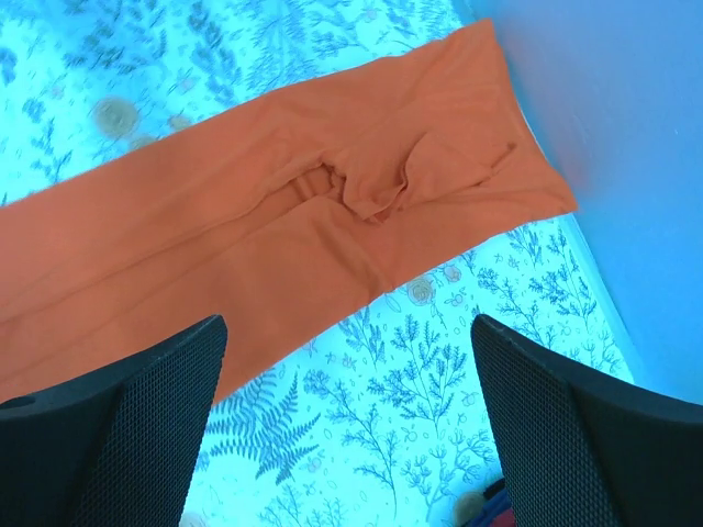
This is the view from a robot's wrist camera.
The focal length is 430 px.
(1) Does shifting the gripper rightward move it toward the orange-red fabric @ (277, 214)?
Solution: No
(2) After a forward step of 100 mm, would the gripper's fingertips sit short of the orange-red fabric @ (277, 214)?
Solution: Yes
(3) Is the floral cloth @ (365, 433) located left or right of the gripper in the camera view?
Solution: Right
(4) Does the gripper undershoot the floral cloth @ (365, 433) with its fingertips when it advances 20 mm in its pointing direction?
Solution: Yes
